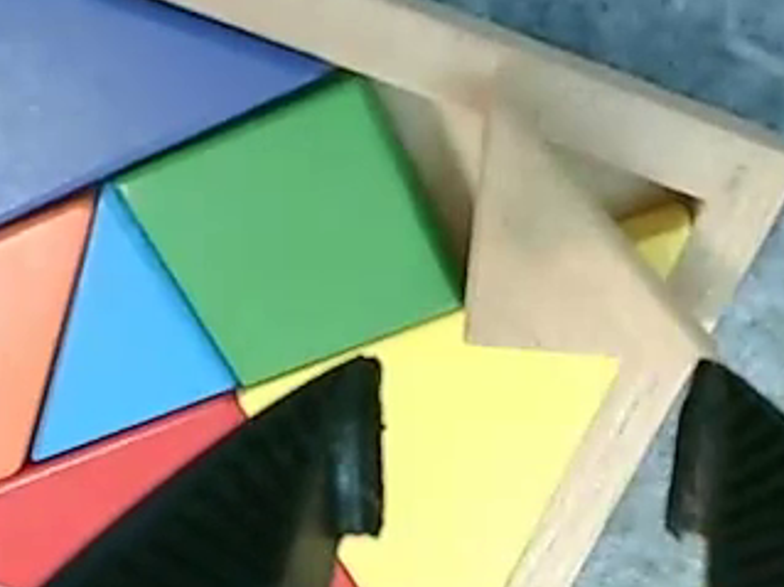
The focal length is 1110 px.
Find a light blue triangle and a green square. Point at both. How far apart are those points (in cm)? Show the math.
Light blue triangle: pixel (138, 359), depth ≈ 15.5 cm
Green square: pixel (291, 224), depth ≈ 14.6 cm
Offset in the image plane ≈ 3.0 cm
Depth offset = 15.5 - 14.6 = 0.9 cm
Distance = √(offset in the image plane² + depth offset²) = √(3.0² + 0.9²) = 3.1 cm
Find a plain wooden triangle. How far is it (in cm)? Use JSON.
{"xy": [559, 286], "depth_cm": 14.6}
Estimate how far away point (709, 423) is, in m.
0.117
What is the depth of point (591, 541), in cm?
17.0
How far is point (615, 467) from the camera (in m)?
0.164
